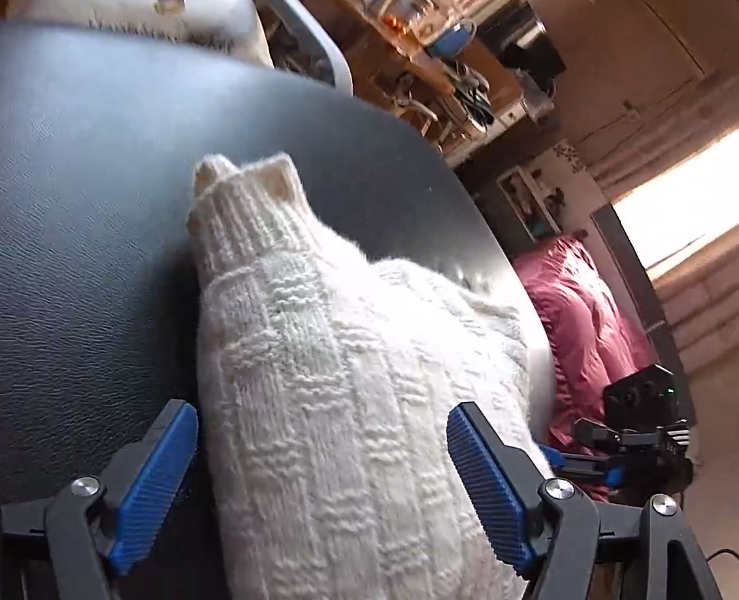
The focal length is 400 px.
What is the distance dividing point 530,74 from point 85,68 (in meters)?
2.50

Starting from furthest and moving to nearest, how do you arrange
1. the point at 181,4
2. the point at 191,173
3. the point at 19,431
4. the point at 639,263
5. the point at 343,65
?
the point at 639,263 → the point at 343,65 → the point at 181,4 → the point at 191,173 → the point at 19,431

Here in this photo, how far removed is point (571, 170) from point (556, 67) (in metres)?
0.71

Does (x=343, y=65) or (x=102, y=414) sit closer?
(x=102, y=414)

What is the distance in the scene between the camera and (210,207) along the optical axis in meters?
0.17

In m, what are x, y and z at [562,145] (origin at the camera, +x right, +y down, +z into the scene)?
(1.372, -1.052, 2.431)

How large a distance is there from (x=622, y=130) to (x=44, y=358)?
3105mm

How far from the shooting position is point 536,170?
252.0cm

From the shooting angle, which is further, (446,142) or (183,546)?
(446,142)

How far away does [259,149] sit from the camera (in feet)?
0.99

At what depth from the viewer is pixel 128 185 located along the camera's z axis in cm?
19.0

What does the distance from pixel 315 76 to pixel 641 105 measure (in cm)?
271.5

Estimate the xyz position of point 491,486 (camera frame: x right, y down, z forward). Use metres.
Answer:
(0.030, 0.044, 0.087)

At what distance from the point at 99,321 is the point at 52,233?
0.169 ft

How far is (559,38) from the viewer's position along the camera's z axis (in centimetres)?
214.9

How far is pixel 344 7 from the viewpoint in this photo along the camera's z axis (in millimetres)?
893

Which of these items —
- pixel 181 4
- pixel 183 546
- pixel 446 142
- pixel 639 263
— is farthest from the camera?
pixel 639 263

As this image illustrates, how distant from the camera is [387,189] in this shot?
443 millimetres

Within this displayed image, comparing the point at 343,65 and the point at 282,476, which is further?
the point at 343,65

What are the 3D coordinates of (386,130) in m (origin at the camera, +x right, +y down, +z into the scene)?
(0.029, -0.246, 0.549)

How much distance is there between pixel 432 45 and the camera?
150.3cm

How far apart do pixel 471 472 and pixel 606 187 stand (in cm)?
293.7

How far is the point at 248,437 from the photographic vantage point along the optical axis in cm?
13.0
